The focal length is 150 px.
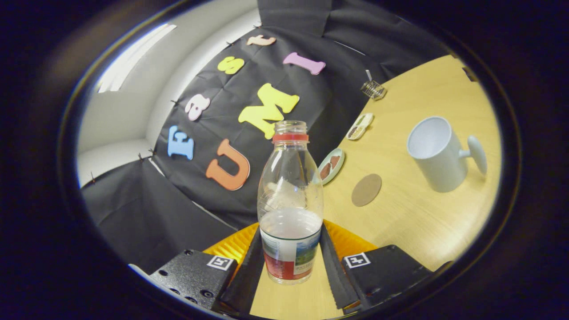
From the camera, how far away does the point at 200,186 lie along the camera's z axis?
2.971 ft

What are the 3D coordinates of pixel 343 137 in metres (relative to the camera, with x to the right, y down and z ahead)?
(0.320, -0.189, 0.789)

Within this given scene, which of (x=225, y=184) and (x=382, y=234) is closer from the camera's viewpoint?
(x=382, y=234)

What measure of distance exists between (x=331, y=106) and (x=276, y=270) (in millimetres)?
886

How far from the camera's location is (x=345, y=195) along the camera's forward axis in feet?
1.363

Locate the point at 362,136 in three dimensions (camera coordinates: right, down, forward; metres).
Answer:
(0.322, -0.144, 0.568)

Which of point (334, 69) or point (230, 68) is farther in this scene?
point (230, 68)

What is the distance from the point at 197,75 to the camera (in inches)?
34.27

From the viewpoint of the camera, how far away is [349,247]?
0.277 feet

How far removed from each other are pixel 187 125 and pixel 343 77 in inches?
48.11

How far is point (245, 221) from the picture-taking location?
92.6cm

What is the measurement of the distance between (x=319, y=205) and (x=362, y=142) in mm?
532

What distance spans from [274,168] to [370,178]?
13.85 inches

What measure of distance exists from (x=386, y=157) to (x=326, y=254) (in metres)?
0.378

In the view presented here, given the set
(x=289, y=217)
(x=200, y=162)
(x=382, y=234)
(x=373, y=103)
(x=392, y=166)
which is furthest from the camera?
(x=200, y=162)

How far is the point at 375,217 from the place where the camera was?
0.843 ft

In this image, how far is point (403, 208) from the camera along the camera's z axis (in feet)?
0.668

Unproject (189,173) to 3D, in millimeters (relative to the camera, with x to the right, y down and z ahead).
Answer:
(-754, 67, 926)

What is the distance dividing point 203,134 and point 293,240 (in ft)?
3.502

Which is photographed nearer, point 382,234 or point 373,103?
point 382,234

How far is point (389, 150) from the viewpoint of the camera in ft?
1.170

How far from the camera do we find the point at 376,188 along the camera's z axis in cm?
31.6

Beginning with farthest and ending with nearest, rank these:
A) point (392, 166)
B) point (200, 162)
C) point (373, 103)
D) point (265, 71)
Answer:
point (200, 162), point (265, 71), point (373, 103), point (392, 166)
